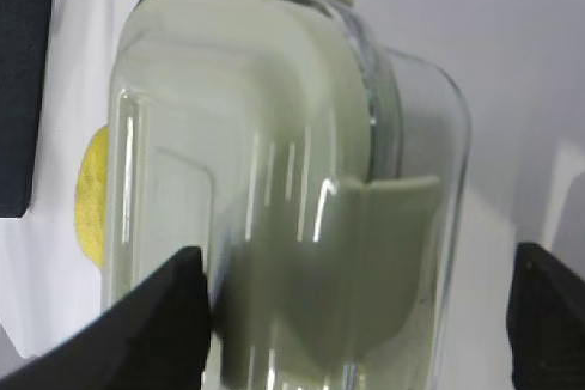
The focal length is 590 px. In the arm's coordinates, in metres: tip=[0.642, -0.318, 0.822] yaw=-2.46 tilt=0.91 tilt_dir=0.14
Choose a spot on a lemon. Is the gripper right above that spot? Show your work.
Lemon: pixel (92, 197)
Spot straight below the gripper: (356, 285)
Error right in the picture ≈ -0.152 m
Error up in the picture ≈ 0.011 m
Picture right, in the arm's axes = (cos(yaw), sin(yaw)) = (cos(-2.46), sin(-2.46)) = (-0.777, -0.630)
Picture up, in the arm's axes = (-sin(yaw), cos(yaw)) = (0.630, -0.777)
Move = error right * picture right + error up * picture up = -0.152 * (-0.777, -0.630) + 0.011 * (0.630, -0.777) = (0.125, 0.087) m
Goal = tip + move = (0.642, -0.318) + (0.125, 0.087) = (0.767, -0.231) m
Distance to move = sqrt(0.125^2 + 0.087^2) = 0.152 m
Lined up (within 0.02 m)? 0.152 >= 0.02, so no
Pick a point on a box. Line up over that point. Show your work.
Box: pixel (278, 197)
Spot straight below the gripper: (356, 285)
Error right in the picture ≈ 0.006 m (as if seen from straight overhead; perspective puts the point's pixel left of the landing spot)
Error up in the picture ≈ 0.020 m
Picture right, in the arm's axes = (cos(yaw), sin(yaw)) = (cos(-2.46), sin(-2.46)) = (-0.777, -0.630)
Picture up, in the arm's axes = (-sin(yaw), cos(yaw)) = (0.630, -0.777)
Move = error right * picture right + error up * picture up = 0.006 * (-0.777, -0.630) + 0.020 * (0.630, -0.777) = (0.008, -0.019) m
Goal = tip + move = (0.642, -0.318) + (0.008, -0.019) = (0.650, -0.337) m
Distance to move = sqrt(0.008^2 + (-0.019)^2) = 0.021 m
Lined up to begin with (within 0.02 m)? 0.021 >= 0.02, so no
